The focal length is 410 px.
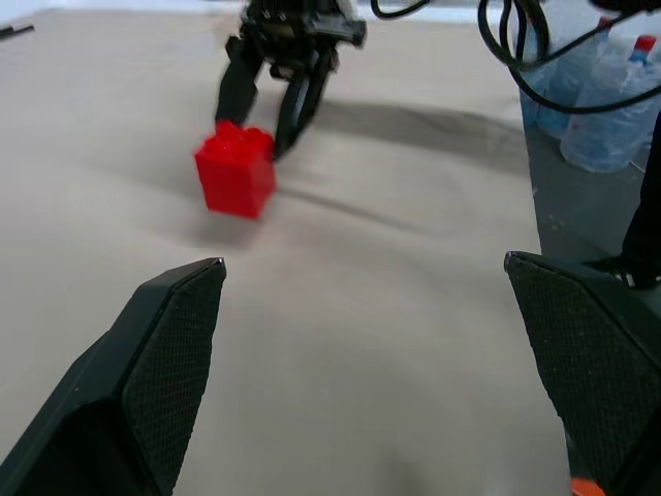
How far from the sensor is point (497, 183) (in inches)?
11.21

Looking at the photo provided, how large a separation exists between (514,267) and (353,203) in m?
0.175

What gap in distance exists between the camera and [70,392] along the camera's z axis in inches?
2.23

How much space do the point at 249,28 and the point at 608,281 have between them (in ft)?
0.823

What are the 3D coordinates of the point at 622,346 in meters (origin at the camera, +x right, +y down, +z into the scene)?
(0.046, 0.015, 0.063)

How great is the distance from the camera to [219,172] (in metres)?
0.223

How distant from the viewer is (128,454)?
60 mm

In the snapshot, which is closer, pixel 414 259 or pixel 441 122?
pixel 414 259

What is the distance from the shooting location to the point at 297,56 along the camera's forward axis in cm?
25.1

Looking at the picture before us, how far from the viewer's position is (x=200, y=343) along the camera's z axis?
0.084 m

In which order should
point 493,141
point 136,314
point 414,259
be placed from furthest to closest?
point 493,141
point 414,259
point 136,314

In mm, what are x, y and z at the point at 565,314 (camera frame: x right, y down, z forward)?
(45, 13, 78)

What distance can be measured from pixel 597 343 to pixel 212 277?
7.7 cm

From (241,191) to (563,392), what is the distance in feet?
0.621

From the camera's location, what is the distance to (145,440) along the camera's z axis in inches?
2.40

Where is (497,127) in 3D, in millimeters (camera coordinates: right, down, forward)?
(143, -105, 347)

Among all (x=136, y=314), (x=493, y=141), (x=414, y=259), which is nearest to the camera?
(x=136, y=314)

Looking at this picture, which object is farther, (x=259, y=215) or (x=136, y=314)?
(x=259, y=215)

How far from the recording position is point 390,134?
33.7 centimetres

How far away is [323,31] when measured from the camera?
244 millimetres

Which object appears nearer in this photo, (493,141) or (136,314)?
(136,314)

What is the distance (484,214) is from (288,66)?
0.511 ft

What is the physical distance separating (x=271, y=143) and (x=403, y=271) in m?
0.104
